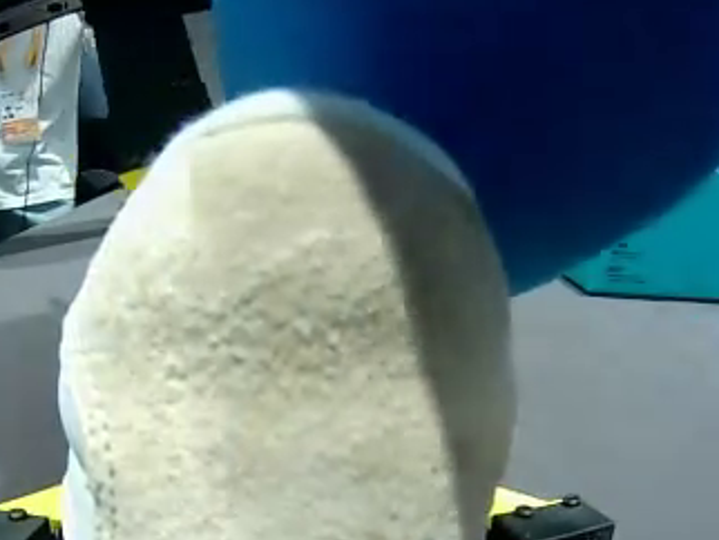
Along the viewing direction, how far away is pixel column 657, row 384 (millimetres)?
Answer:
249 mm
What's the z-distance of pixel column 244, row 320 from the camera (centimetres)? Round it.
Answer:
4 cm
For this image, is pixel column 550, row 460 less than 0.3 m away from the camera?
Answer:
yes
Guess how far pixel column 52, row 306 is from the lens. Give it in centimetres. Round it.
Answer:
28 cm
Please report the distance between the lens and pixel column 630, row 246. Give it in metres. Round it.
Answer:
0.40 m
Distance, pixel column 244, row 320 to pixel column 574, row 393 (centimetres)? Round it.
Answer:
24 cm
